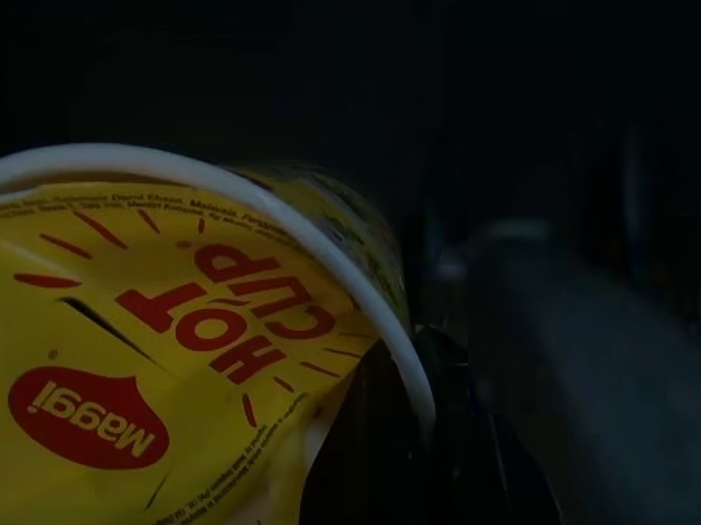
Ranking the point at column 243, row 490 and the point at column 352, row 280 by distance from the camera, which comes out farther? point at column 243, row 490
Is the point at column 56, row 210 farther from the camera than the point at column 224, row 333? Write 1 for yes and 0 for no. 0
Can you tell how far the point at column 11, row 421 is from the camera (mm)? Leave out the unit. 91
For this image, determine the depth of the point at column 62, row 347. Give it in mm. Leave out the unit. 95
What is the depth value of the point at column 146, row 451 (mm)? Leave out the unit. 106
